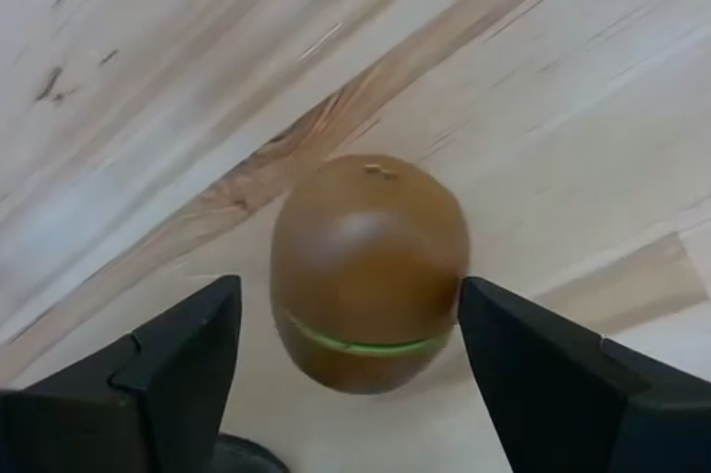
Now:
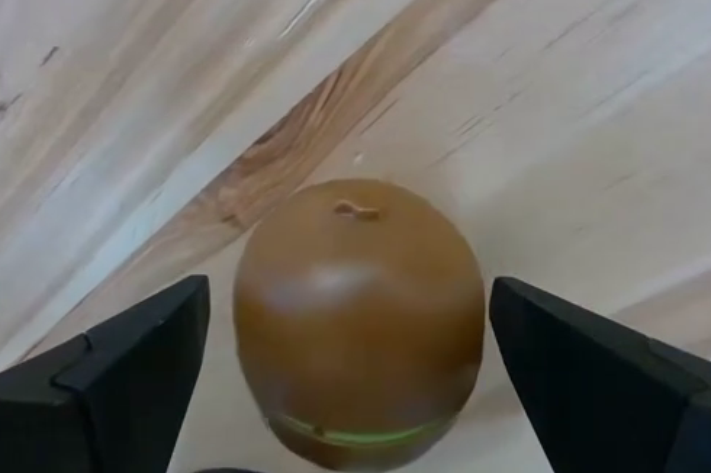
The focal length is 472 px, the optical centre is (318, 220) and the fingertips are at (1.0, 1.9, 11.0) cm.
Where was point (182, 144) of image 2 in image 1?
[208, 139]
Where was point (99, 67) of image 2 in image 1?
[148, 71]
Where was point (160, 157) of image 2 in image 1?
[188, 148]
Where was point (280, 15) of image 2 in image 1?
[300, 44]
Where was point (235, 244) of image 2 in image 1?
[246, 223]
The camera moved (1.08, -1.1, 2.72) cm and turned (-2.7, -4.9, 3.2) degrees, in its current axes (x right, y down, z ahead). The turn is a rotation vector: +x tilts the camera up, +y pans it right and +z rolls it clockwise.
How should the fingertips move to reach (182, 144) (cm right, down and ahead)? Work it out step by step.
Match in image 1: (208, 139)
Lens distortion: small
With the camera's turn undone = (208, 139) rotated by (2.7, 4.9, -3.2) degrees = (244, 123)
Disparity in x = 244 - 182 = 62 px
Pixels from centre = 244 - 318 = -74 px
Depth = (focal length * move right - pixels from centre * move ahead) / disparity = (472 * 1.08 - (-74) * 2.72) / 62 = (509.76 - (-201.28)) / 62 = 711.04 / 62 = 11.5 cm
Right of the camera = (x - centre x) * depth / focal length = (182 - 318) * 11.5 / 472 = -3.3 cm
Down from the camera = (y - centre y) * depth / focal length = (144 - 220) * 11.5 / 472 = -1.9 cm
From the fingertips = (right, down, depth) - fingertips = (-3.3, -1.9, 11.5) - (1.0, 1.9, 11.0) = (-4.3, -3.8, 0.5) cm
If I closed now, would that point be between the fingertips? no
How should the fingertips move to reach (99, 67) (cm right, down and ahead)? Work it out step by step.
Match in image 1: (148, 71)
Lens distortion: small
With the camera's turn undone = (148, 71) rotated by (2.7, 4.9, -3.2) degrees = (182, 59)
Disparity in x = 182 - 99 = 83 px
Pixels from centre = 182 - 318 = -136 px
Depth = (focal length * move right - pixels from centre * move ahead) / disparity = (472 * 1.08 - (-136) * 2.72) / 83 = (509.76 - (-369.92)) / 83 = 879.68 / 83 = 10.6 cm
Right of the camera = (x - centre x) * depth / focal length = (99 - 318) * 10.6 / 472 = -4.9 cm
Down from the camera = (y - centre y) * depth / focal length = (67 - 220) * 10.6 / 472 = -3.4 cm
From the fingertips = (right, down, depth) - fingertips = (-4.9, -3.4, 10.6) - (1.0, 1.9, 11.0) = (-5.9, -5.3, -0.4) cm
If I closed now, would that point be between the fingertips? no
